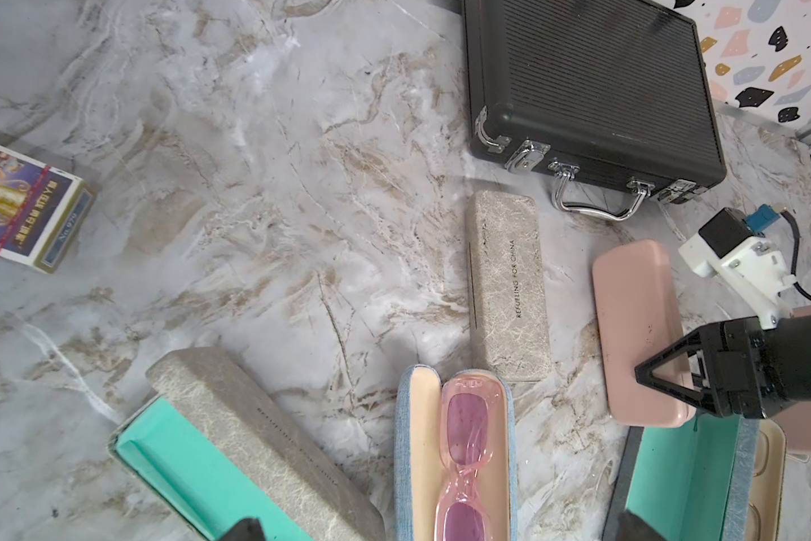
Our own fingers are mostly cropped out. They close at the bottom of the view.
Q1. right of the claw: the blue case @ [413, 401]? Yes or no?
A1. No.

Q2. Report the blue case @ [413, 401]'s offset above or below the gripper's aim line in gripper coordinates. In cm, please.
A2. Shift 8.6 cm down.

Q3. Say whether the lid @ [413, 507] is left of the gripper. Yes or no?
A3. Yes.

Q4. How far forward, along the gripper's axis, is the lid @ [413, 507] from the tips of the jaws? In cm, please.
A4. About 11.0 cm, forward only.

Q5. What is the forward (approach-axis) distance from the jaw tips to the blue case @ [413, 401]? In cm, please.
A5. It's 15.9 cm.

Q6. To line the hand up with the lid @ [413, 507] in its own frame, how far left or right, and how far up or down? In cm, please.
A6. You'd move 1.7 cm left and 13.0 cm down.

